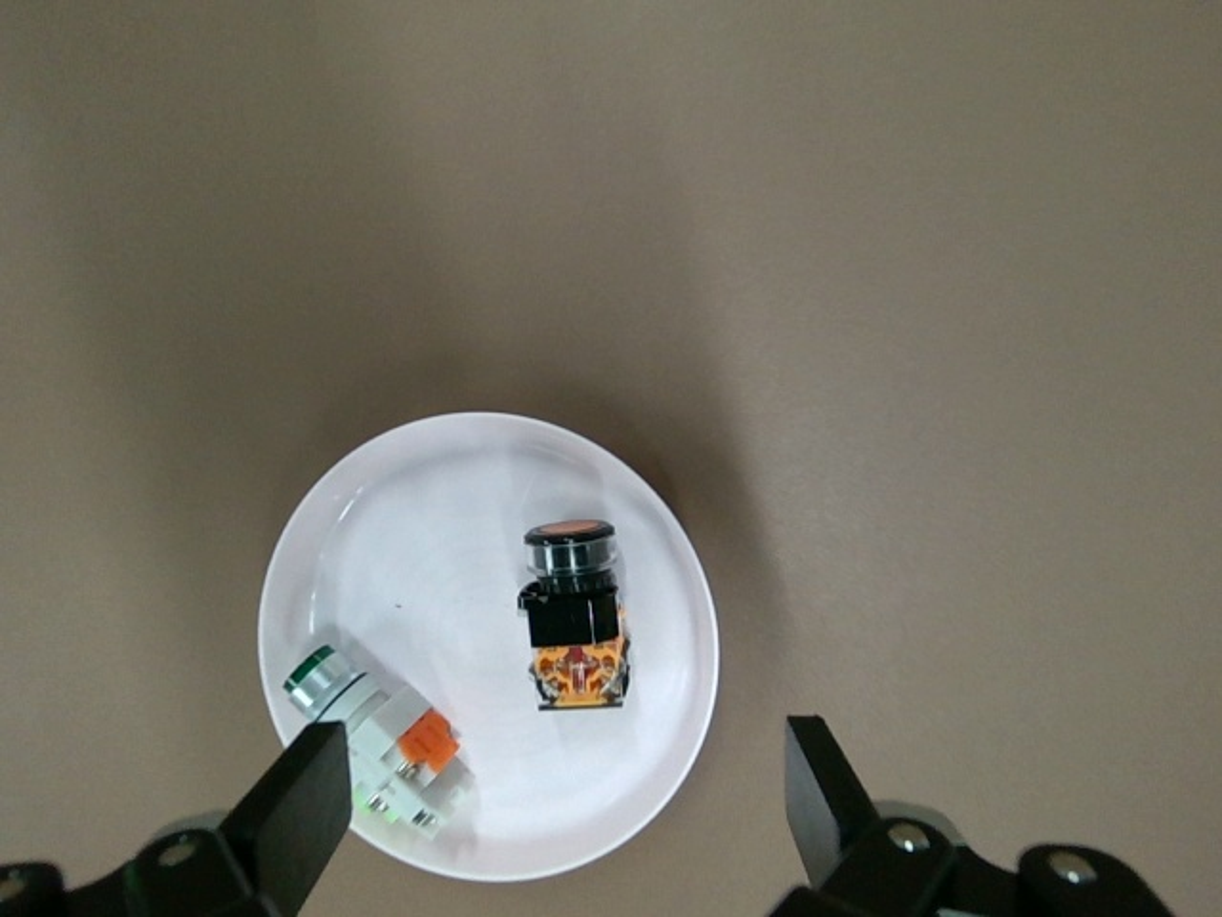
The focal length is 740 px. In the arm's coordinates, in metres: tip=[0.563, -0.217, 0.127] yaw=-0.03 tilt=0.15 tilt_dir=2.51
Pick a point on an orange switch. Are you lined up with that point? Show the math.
Orange switch: pixel (575, 616)
Where the gripper would land: (621, 610)
Gap right in the image: about -0.016 m
Gap up in the image: about 0.000 m
Image right, in the arm's axes = (cos(yaw), sin(yaw)) = (cos(-0.03), sin(-0.03)) = (1.000, -0.030)
Image up, in the arm's axes = (-sin(yaw), cos(yaw)) = (0.030, 1.000)
Move = gap right * image right + gap up * image up = -0.016 * (1.000, -0.030) + 0.000 * (0.030, 1.000) = (-0.016, 0.000) m
Target = tip + move = (0.563, -0.217) + (-0.016, 0.000) = (0.547, -0.217) m
Length of the move = sqrt((-0.016)^2 + 0.000^2) = 0.016 m
Lined up (within 0.02 m)? 0.016 < 0.02, so yes
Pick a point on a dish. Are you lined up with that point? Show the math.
Dish: pixel (335, 537)
Where the gripper would land: (621, 610)
Gap right in the image: about -0.121 m
Gap up in the image: about 0.025 m
Image right, in the arm's axes = (cos(yaw), sin(yaw)) = (cos(-0.03), sin(-0.03)) = (1.000, -0.030)
Image up, in the arm's axes = (-sin(yaw), cos(yaw)) = (0.030, 1.000)
Move = gap right * image right + gap up * image up = -0.121 * (1.000, -0.030) + 0.025 * (0.030, 1.000) = (-0.120, 0.029) m
Target = tip + move = (0.563, -0.217) + (-0.120, 0.029) = (0.443, -0.188) m
Length of the move = sqrt((-0.120)^2 + 0.029^2) = 0.123 m
Lined up (within 0.02 m)? 0.123 >= 0.02, so no
